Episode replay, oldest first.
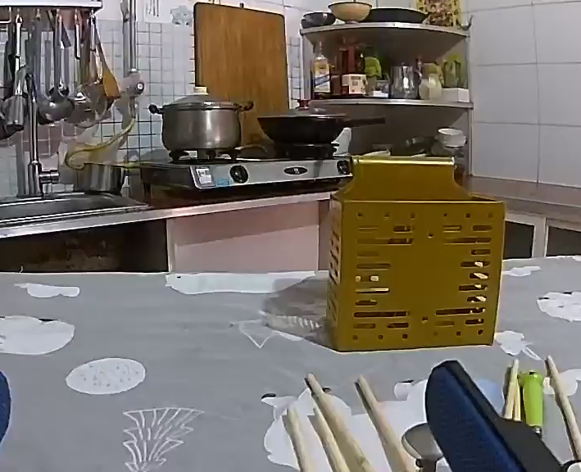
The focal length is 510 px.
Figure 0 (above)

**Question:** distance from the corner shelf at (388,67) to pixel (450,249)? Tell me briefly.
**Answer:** 6.3 feet

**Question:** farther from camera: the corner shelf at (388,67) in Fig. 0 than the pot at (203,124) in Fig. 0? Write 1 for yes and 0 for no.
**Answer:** 1

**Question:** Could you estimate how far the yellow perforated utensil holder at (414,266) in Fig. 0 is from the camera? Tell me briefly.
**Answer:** Around 1.4 feet.

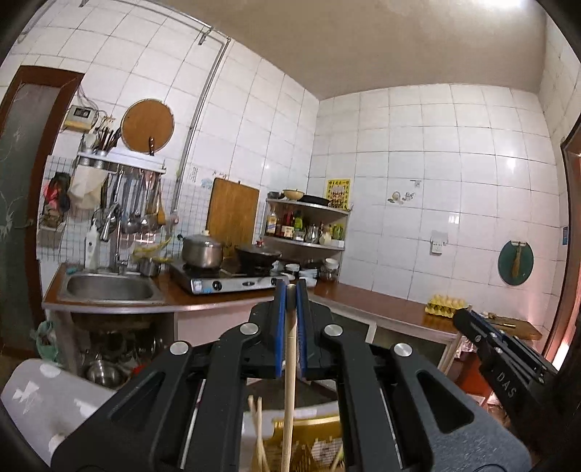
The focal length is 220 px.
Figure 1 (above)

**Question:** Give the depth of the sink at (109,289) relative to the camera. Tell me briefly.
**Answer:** Approximately 2.5 feet.

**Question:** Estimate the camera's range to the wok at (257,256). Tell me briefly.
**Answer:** Depth: 4.6 feet.

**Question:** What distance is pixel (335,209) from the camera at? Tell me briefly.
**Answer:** Roughly 6.2 feet.

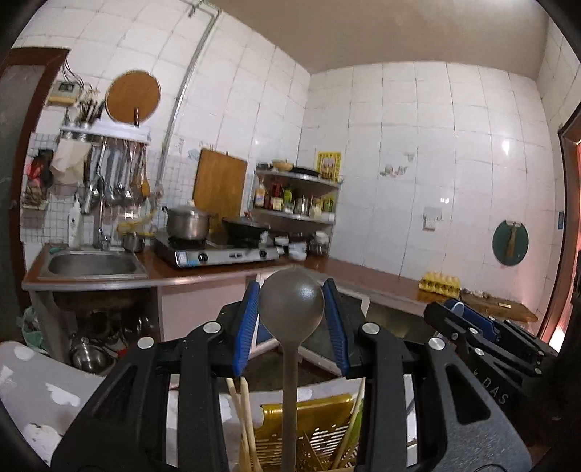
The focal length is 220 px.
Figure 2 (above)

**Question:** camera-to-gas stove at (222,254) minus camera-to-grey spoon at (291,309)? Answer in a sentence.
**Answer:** The gas stove at (222,254) is farther by 3.3 feet.

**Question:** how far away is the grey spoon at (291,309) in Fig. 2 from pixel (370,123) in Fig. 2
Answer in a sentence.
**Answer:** They're about 6.7 feet apart.

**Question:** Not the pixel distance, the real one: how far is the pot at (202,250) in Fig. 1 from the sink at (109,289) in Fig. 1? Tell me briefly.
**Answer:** roughly 1.8 feet

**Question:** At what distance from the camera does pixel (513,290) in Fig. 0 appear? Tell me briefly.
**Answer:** 1.9 feet.

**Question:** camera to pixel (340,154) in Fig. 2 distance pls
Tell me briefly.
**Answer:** 6.3 feet.

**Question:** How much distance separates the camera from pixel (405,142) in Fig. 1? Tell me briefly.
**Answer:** 5.5 feet, roughly.

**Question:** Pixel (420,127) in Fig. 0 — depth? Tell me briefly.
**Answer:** Close to 7.4 feet.

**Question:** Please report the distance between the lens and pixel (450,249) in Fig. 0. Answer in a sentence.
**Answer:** It's roughly 1.4 feet from the lens.

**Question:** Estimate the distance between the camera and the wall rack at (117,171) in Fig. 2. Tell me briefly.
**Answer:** Around 3.1 feet.

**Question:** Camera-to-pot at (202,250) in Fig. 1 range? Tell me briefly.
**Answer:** Maybe 3.7 feet.

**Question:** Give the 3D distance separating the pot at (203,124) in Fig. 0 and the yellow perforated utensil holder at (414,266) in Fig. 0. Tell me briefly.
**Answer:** About 3.7 feet.

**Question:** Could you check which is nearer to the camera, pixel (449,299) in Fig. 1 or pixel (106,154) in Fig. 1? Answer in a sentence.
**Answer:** Pretty sure it's pixel (106,154) in Fig. 1.

